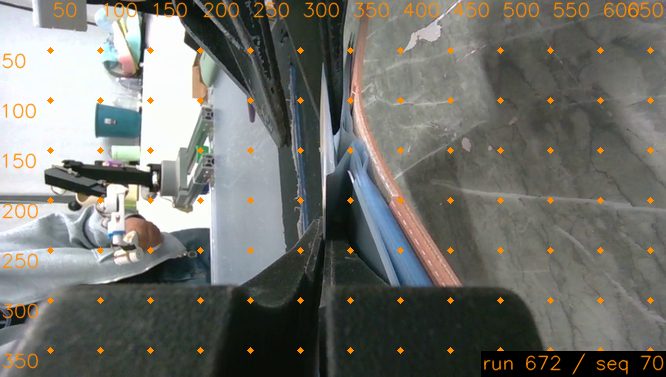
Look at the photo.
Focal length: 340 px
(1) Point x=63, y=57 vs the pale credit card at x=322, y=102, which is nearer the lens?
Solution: the pale credit card at x=322, y=102
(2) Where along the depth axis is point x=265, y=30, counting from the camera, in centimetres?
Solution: about 12.5 cm
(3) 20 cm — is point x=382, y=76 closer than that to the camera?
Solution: no
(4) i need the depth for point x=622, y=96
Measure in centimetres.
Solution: about 12.9 cm
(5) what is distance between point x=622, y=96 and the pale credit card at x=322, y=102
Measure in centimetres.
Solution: about 11.5 cm
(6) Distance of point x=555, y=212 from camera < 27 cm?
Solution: yes
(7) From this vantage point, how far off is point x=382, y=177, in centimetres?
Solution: about 10.7 cm
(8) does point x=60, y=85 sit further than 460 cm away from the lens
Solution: no
